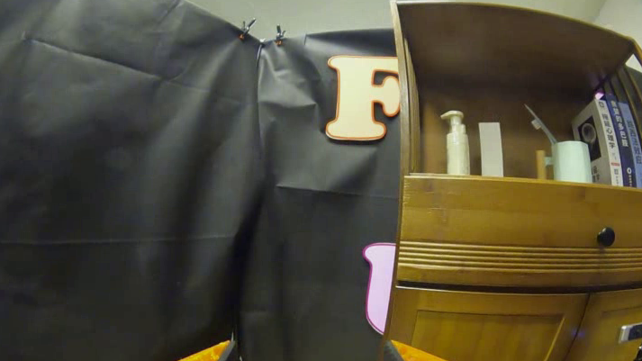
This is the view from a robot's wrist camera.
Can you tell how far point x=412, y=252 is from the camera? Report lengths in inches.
Depth: 13 in.
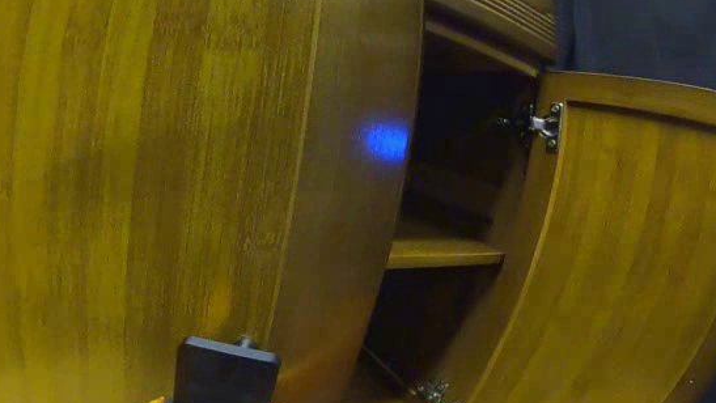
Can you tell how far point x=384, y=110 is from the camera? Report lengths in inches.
Depth: 5 in.
